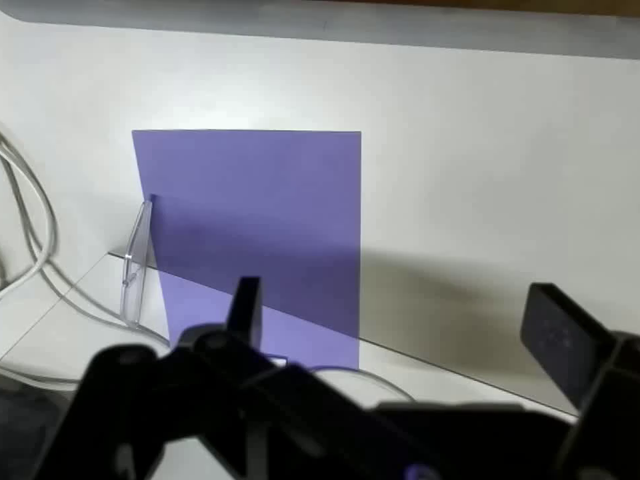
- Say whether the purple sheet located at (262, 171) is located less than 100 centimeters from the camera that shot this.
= yes
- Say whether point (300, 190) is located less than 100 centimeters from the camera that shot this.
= yes
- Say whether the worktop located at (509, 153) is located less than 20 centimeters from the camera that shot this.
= no
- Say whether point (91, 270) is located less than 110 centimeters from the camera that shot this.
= yes
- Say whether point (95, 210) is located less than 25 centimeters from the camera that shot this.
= no
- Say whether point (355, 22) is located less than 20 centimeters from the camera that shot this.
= no
